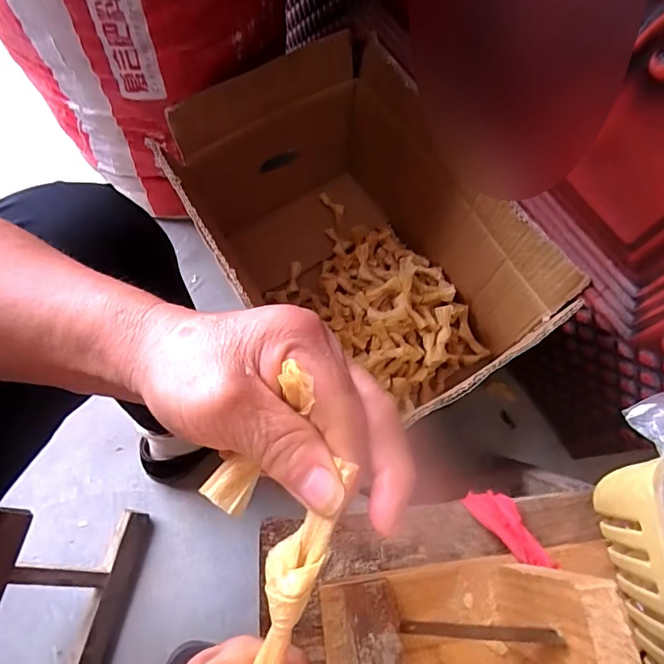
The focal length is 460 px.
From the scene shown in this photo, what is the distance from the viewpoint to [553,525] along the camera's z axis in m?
0.315

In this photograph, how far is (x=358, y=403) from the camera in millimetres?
176

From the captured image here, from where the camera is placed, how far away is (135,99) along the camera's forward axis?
22.04 inches

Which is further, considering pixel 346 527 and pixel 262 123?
pixel 262 123

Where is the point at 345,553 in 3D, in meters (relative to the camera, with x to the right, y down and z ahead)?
(0.009, 0.147, 0.303)

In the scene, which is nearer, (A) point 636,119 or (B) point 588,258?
(A) point 636,119

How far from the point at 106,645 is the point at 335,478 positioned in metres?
0.591

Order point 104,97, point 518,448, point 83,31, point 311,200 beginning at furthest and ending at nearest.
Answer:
point 311,200 → point 518,448 → point 104,97 → point 83,31

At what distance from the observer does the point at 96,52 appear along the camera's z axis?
19.23 inches

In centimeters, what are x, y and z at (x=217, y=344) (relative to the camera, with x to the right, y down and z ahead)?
(-4.4, 0.5, 17.5)

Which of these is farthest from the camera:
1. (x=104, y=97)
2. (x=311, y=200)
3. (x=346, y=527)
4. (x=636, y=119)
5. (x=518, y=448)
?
(x=311, y=200)

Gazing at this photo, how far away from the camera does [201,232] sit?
1.582ft

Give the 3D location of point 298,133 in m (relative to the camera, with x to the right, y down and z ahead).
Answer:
(-0.049, -0.290, 0.668)

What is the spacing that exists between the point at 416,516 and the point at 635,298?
12.41 inches

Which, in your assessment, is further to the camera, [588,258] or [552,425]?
[552,425]

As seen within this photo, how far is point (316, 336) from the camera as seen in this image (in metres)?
0.178

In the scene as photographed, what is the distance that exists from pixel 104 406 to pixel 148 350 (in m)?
0.566

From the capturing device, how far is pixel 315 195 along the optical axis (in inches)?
31.85

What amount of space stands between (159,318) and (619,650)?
233 millimetres

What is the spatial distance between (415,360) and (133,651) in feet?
1.665

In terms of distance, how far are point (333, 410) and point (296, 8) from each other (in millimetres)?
791

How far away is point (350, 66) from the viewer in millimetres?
624

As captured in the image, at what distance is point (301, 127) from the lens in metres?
0.661
